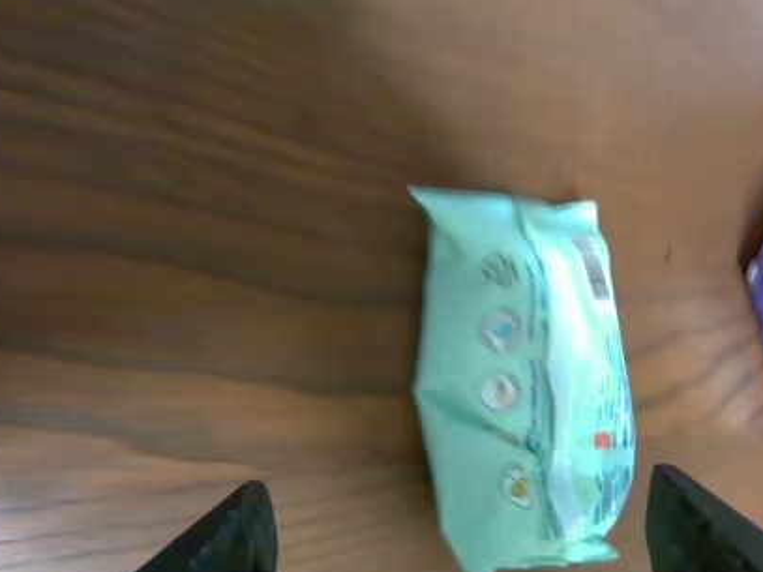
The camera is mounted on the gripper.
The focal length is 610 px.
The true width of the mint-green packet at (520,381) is 7.0 cm.
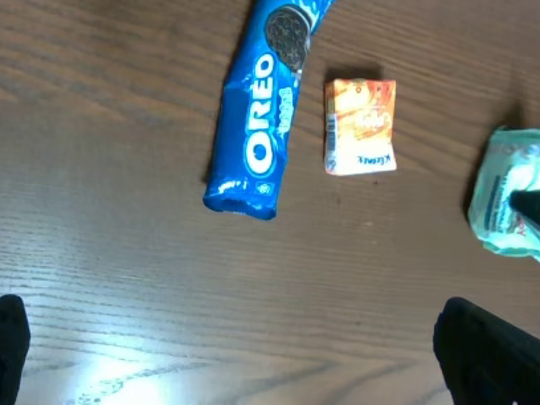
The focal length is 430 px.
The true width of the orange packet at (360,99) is 5.2 cm.
